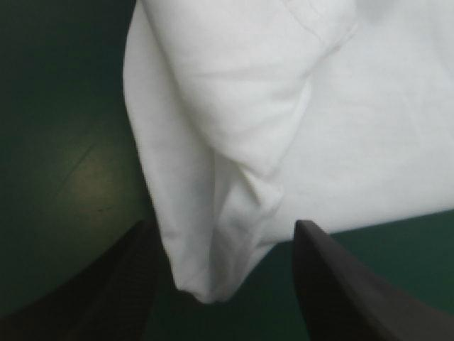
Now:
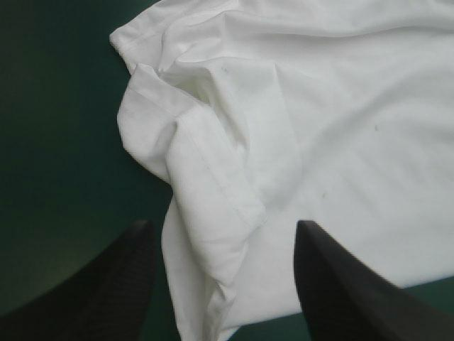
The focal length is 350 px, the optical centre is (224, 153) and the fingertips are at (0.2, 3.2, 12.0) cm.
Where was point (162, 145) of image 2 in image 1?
out of view
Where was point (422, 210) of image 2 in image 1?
out of view
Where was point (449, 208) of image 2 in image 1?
out of view
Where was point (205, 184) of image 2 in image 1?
out of view
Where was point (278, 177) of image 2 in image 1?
out of view
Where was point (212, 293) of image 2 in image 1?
[229, 190]
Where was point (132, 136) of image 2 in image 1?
out of view
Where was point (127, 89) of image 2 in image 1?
out of view
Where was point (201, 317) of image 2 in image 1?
[209, 234]
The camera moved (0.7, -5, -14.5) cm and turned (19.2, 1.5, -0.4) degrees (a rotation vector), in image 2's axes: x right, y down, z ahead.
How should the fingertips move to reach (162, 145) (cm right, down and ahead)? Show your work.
Same point in image 1: out of view, so can't triangulate
Depth by eye ~ 28.6 cm
Right of the camera = (x - centre x) * depth / focal length = (162 - 224) * 28.6 / 350 = -5.1 cm
Down from the camera = (y - centre y) * depth / focal length = (145 - 153) * 28.6 / 350 = -0.7 cm
From the fingertips = (right, down, depth) - fingertips = (-5.1, -0.7, 28.6) - (0.2, 3.2, 12.0) = (-5.3, -3.9, 16.6) cm
Between the fingers? no
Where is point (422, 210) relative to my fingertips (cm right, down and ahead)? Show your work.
Same point in image 1: out of view, so can't triangulate
Depth by eye ~ 29.6 cm
Right of the camera = (x - centre x) * depth / focal length = (422 - 224) * 29.6 / 350 = 16.7 cm
Down from the camera = (y - centre y) * depth / focal length = (210 - 153) * 29.6 / 350 = 4.8 cm
From the fingertips = (right, down, depth) - fingertips = (16.7, 4.8, 29.6) - (0.2, 3.2, 12.0) = (16.5, 1.6, 17.6) cm
Between the fingers? no
